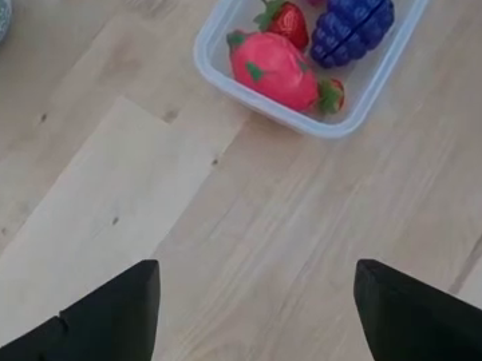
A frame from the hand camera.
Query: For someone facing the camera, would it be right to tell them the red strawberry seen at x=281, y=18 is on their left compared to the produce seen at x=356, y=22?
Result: No
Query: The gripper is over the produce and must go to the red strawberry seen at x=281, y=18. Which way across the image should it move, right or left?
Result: Left
